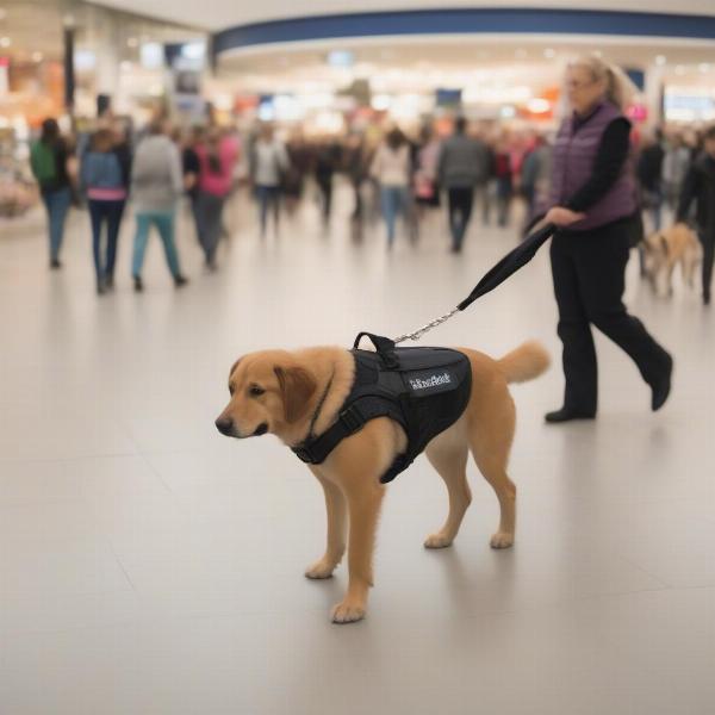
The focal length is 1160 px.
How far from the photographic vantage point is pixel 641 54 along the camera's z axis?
32438 millimetres

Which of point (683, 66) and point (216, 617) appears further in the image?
point (683, 66)

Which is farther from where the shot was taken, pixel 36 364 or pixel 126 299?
pixel 126 299

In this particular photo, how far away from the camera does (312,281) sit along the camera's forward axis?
11.7 metres

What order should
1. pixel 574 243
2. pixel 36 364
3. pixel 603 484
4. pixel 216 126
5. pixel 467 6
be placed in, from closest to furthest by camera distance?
pixel 603 484 → pixel 574 243 → pixel 36 364 → pixel 216 126 → pixel 467 6

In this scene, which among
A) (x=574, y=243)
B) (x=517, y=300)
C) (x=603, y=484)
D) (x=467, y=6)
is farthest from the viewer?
(x=467, y=6)

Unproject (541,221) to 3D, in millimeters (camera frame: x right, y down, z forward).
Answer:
(929, -689, 5867)

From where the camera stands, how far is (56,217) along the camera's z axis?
1288cm

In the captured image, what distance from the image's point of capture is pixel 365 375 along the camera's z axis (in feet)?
11.3

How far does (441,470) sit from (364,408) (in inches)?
30.3

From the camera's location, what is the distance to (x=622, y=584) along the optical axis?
12.3ft

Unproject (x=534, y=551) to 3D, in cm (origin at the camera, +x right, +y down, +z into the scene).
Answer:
(62, 68, 407)

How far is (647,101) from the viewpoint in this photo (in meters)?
35.7

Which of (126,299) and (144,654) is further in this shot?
(126,299)

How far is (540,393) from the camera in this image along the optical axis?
6605 millimetres

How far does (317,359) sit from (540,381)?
3.72m

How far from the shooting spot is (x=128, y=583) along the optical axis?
3.74 m

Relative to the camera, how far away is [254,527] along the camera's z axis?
4312 millimetres

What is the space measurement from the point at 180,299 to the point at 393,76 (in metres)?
34.3

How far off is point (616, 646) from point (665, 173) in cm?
1669

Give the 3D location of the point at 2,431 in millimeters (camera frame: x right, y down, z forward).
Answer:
(-1753, 368, 5750)

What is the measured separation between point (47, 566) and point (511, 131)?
21011mm

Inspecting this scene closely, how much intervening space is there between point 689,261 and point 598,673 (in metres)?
8.79
